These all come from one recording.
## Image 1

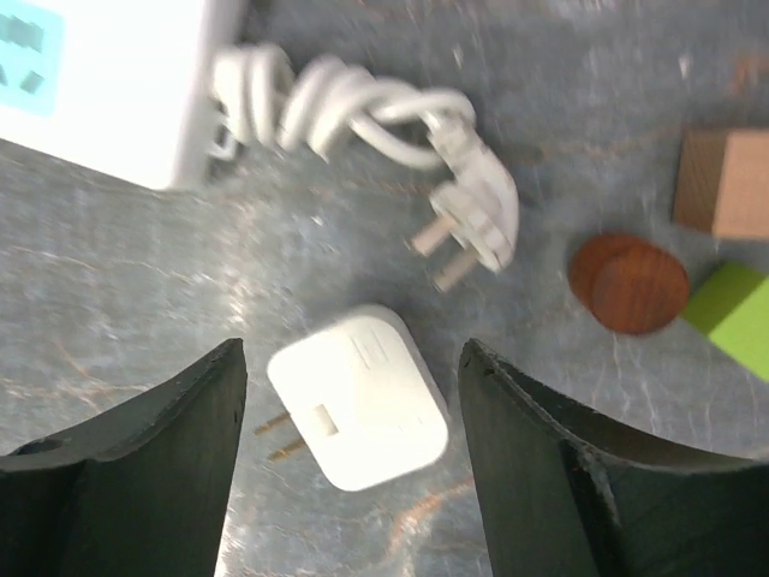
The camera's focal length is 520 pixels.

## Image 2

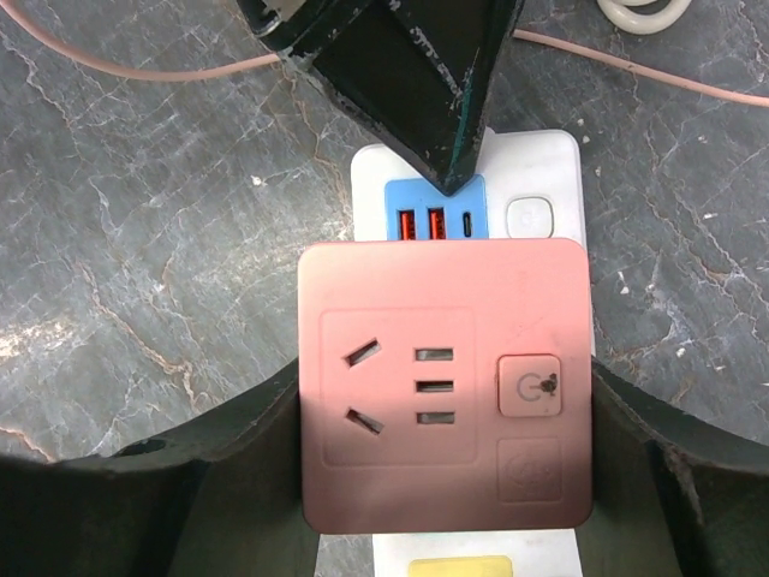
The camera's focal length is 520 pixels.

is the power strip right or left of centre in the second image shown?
Right.
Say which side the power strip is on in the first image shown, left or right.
Left.
